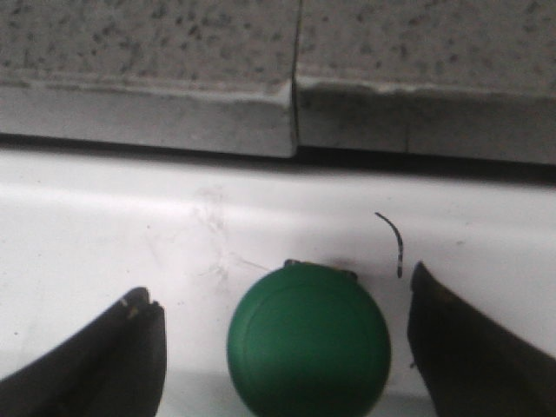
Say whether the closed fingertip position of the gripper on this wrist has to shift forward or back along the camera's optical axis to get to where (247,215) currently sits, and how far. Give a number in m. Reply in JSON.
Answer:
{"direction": "forward", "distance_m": 0.070}

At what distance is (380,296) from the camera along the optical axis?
177 millimetres

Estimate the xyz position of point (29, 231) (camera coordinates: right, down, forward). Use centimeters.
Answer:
(-10.9, 1.5, 19.1)

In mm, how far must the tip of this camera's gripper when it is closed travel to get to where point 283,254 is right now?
66

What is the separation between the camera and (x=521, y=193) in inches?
7.14

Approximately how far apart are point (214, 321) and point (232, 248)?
3.1 cm

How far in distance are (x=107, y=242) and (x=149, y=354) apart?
93mm

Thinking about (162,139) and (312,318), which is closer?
(312,318)

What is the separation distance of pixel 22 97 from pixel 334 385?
0.338 feet

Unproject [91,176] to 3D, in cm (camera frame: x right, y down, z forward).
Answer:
(-8.3, -1.0, 19.5)

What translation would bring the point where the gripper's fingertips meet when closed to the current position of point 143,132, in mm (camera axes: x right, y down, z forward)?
(-42, -51, 10)

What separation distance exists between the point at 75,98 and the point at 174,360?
114mm

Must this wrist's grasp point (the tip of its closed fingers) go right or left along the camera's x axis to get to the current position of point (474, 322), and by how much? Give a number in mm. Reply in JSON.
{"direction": "right", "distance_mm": 38}

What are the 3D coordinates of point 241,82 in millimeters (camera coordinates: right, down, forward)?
(-7, -26, 96)

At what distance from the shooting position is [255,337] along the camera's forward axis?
10.3 cm

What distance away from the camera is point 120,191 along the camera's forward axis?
193mm

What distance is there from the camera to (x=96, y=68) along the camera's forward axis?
9.9 cm

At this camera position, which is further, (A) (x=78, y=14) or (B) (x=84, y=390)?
(A) (x=78, y=14)

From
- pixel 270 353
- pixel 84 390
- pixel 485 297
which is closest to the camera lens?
pixel 84 390

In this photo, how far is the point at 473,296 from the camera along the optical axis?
17.4 centimetres

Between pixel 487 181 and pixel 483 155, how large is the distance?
6.5cm

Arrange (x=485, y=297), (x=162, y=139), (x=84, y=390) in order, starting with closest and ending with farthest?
(x=84, y=390)
(x=162, y=139)
(x=485, y=297)

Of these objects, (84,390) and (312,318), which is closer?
(84,390)

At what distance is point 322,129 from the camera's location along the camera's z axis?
117mm

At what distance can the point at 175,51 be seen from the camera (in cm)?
9.8

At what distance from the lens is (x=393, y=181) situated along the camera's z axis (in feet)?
0.610

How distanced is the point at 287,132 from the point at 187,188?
8.8cm
